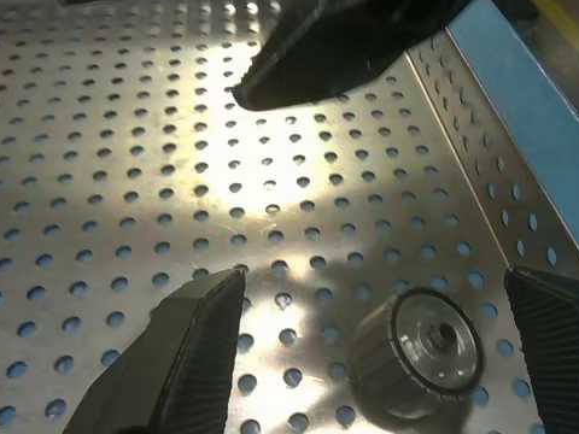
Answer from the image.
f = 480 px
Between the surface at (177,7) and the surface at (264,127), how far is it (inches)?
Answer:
around 5.3 in
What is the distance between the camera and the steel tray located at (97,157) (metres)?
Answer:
around 0.225 m
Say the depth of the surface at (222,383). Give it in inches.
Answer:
around 3.4 in
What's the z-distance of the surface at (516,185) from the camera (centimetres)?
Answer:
around 17.4 cm
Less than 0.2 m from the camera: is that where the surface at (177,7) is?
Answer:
no
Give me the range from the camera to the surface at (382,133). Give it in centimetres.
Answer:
around 23.2 cm
